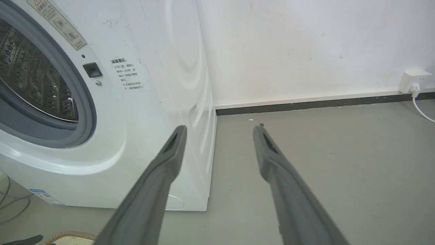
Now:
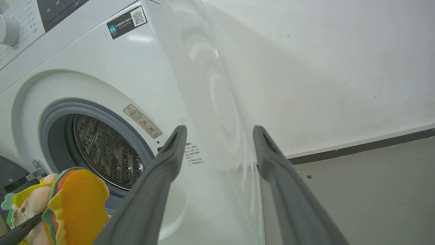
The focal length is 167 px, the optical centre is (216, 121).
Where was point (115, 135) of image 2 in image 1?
[42, 54]
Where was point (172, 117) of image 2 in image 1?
[97, 18]
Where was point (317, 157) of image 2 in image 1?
[273, 108]
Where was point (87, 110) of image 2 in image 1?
out of view
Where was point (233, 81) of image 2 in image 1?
[202, 7]
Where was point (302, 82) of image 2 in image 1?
[278, 25]
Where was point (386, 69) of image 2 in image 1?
[360, 29]
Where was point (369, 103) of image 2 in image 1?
[333, 62]
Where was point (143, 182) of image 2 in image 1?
on the gripper
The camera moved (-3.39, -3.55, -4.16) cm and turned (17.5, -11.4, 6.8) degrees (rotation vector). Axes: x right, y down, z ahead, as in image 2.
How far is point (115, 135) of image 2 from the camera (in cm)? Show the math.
In image 1: (42, 54)
Lens distortion: too large to triangulate
Estimated depth ~ 66.0 cm
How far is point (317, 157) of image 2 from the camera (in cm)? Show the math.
In image 1: (273, 108)
Lens distortion: small
Without the rotation = (273, 108) rotated by (-17.5, 11.4, -6.8) degrees = (316, 151)
Shift in y = 151 - 157 = -6 px, too small to triangulate
Estimated depth ~ 80.0 cm
